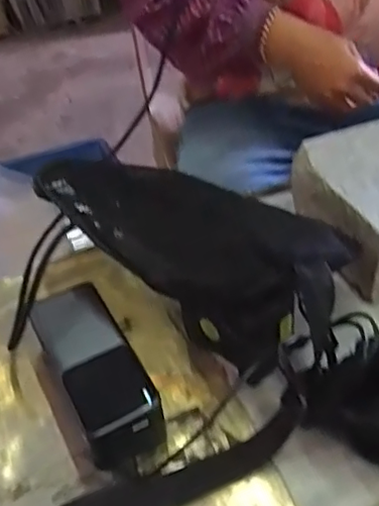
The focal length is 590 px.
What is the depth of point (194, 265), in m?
0.412
